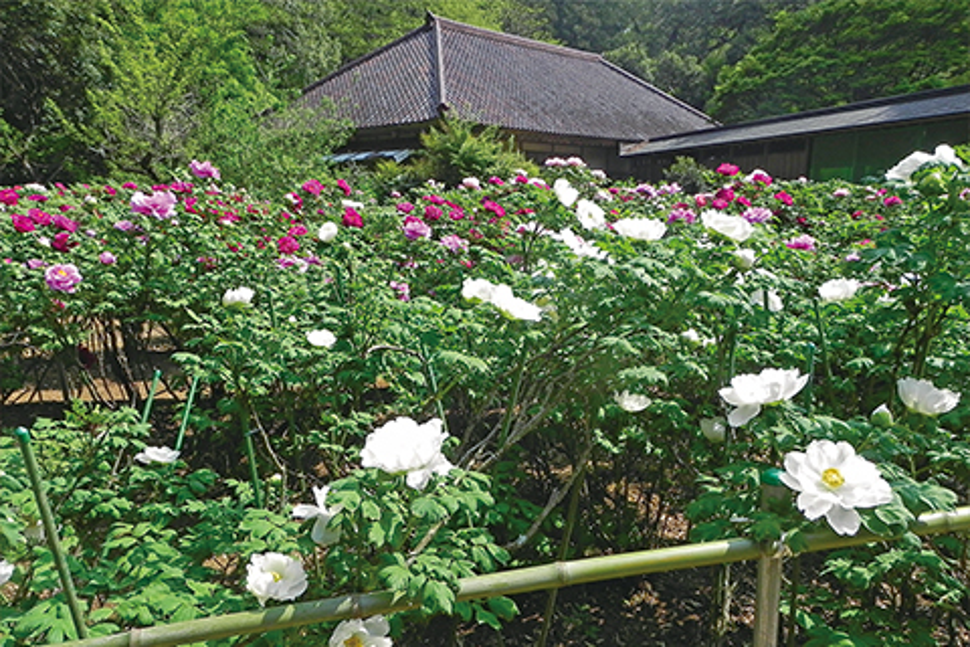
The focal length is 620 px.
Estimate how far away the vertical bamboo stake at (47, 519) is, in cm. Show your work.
Edges: (20, 426), (83, 639)
Physical span ≈ 29.7 cm
Span in pixels = √((83 - 20)² + (639 - 426)²) = 222 px
Depth = focal length × physical span / span in pixels = 620 × 29.7 / 222 = 82.9 cm
